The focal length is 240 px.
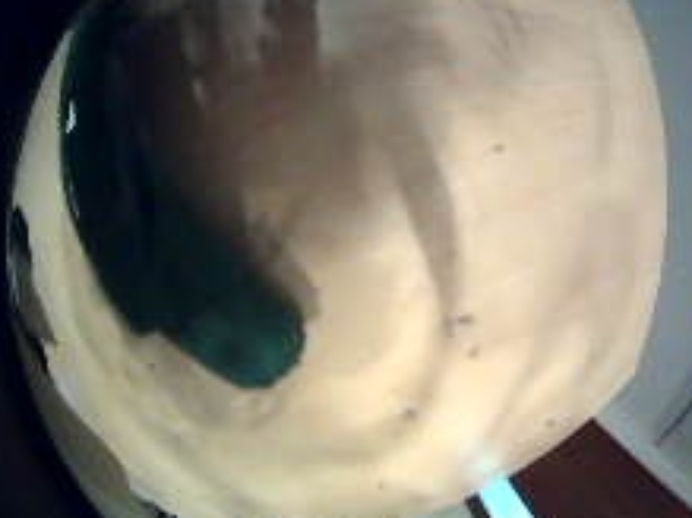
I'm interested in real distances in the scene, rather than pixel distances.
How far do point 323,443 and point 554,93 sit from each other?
7.91 inches

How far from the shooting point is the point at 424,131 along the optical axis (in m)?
0.065

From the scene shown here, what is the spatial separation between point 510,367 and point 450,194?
101 mm

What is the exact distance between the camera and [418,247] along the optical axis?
7.8 cm

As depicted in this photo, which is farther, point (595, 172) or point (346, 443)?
point (346, 443)

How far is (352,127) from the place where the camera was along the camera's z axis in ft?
0.218

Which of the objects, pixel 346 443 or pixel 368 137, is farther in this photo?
pixel 346 443

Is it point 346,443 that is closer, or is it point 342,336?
point 342,336

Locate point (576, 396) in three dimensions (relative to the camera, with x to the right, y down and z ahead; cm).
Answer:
(18.0, 12.7, 11.9)

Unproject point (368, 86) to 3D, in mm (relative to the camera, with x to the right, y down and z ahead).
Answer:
(3, -51, 62)

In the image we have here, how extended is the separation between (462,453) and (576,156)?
0.651ft

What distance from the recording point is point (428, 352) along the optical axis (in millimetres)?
94

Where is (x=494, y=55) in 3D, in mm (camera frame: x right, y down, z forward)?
(46, -73, 54)

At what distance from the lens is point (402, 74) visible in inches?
2.35

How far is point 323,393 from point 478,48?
14.9 centimetres

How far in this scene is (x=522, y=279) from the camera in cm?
8.3

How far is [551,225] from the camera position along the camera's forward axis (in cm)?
7.4

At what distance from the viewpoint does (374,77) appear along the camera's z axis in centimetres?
6.1

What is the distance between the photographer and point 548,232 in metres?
0.075

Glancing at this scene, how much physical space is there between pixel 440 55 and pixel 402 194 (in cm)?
4.9

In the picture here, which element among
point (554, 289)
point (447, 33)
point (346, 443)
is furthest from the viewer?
point (346, 443)

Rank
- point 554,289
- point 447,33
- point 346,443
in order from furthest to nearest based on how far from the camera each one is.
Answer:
point 346,443 → point 554,289 → point 447,33

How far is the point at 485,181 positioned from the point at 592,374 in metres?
0.199
